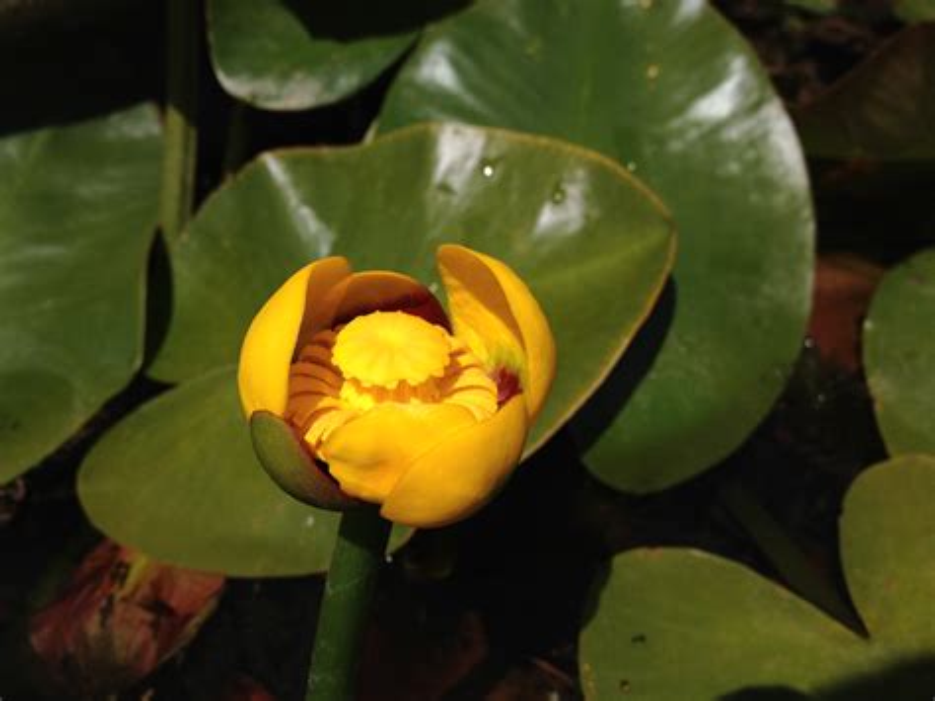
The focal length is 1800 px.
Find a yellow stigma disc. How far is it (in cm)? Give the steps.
Pixel: (391, 350)
Opposite edges: (334, 350), (450, 350)
Size in pixels = 450 - 334 = 116 px
Real size: about 1.5 cm
Distance from the camera = focal length * real size / size in pixels = 1800 * 1.5 / 116 = 23.3 cm
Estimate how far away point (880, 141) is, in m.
0.332
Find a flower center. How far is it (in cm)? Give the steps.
Pixel: (383, 374)
Opposite edges: (290, 384), (480, 362)
Size in pixels = sqrt((480 - 290)^2 + (384 - 362)^2) = 191 px
Real size: about 2.4 cm
Distance from the camera = focal length * real size / size in pixels = 1800 * 2.4 / 191 = 22.6 cm
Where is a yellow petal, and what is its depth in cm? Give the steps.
Pixel: (500, 318)
Opposite edges: (448, 245), (547, 393)
Size in pixels = sqrt((547 - 448)^2 + (393 - 245)^2) = 178 px
Real size: about 2.3 cm
Distance from the camera = focal length * real size / size in pixels = 1800 * 2.3 / 178 = 23.3 cm
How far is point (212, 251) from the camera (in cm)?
31.9
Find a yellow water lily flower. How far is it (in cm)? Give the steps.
Pixel: (405, 380)
Opposite edges: (243, 352), (539, 403)
Size in pixels = sqrt((539 - 243)^2 + (403 - 352)^2) = 300 px
Real size: about 3.8 cm
Distance from the camera = focal length * real size / size in pixels = 1800 * 3.8 / 300 = 22.8 cm
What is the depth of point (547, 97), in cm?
32.6
